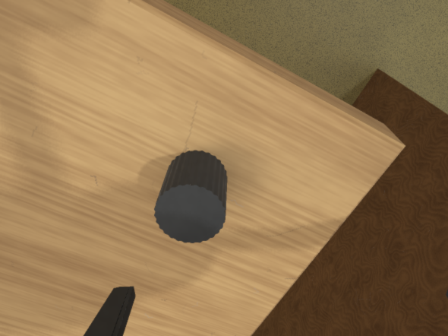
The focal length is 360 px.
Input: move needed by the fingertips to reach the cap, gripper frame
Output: Left: 0.034 meters, up: 0.024 meters, forward: 0.020 meters
